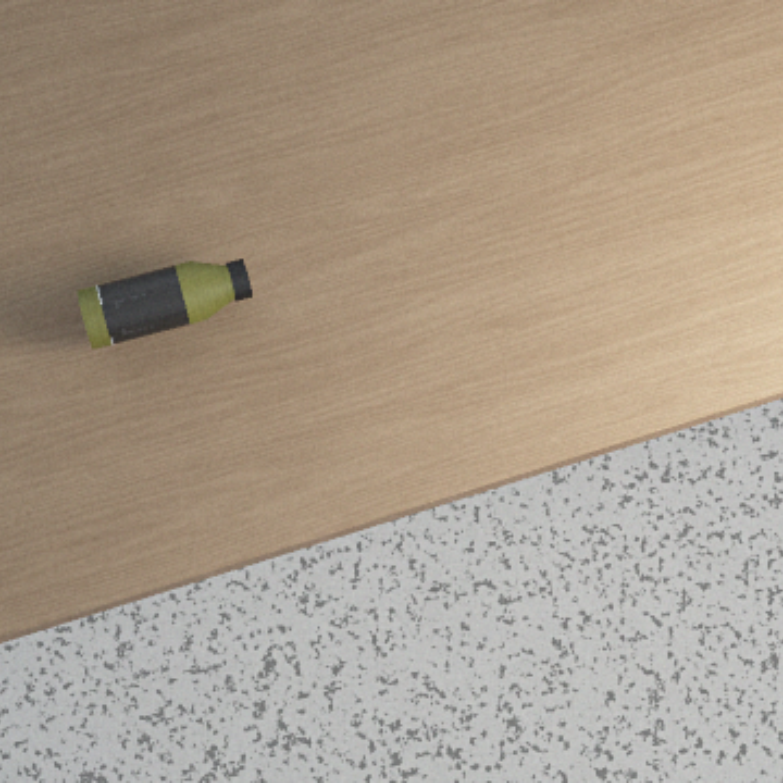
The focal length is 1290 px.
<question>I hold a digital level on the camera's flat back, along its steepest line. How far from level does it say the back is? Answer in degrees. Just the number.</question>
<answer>18</answer>
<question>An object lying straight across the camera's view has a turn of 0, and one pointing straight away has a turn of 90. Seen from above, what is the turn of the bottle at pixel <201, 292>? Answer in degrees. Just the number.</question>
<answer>17</answer>
